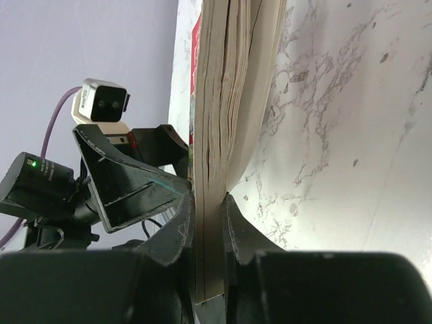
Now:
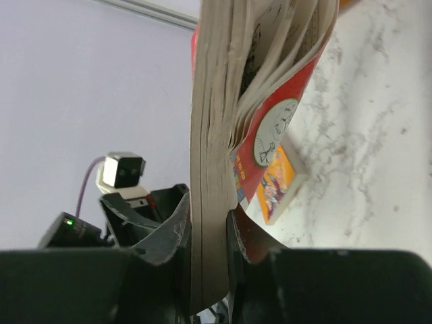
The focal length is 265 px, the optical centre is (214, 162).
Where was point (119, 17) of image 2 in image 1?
out of view
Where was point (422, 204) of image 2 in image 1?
[386, 162]
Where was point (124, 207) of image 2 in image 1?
moved
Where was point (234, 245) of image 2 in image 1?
on the gripper
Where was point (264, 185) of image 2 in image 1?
hidden
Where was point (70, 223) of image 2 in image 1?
moved
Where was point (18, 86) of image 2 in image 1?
out of view
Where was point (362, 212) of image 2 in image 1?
[315, 160]
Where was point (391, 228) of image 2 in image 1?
[345, 184]
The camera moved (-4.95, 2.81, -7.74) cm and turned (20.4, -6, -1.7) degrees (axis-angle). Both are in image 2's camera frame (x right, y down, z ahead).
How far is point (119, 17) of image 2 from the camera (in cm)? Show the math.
Same point in image 1: out of view, so can't triangulate
Estimated depth: about 75.1 cm
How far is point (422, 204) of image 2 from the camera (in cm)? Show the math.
Same point in image 1: (386, 162)
Lens distortion: small
Without the rotation = (386, 162) rotated by (-20.4, 6, 1.7) degrees = (442, 272)
Shift in y = 272 - 204 = 68 px
Pixels from centre = 272 - 162 = 110 px
Depth = (focal length * move down - pixels from centre * move ahead) / shift = (265 * 2.81 - 110 * (-7.74)) / 68 = (744.65 - (-851.4)) / 68 = 1596.05 / 68 = 23.5 cm
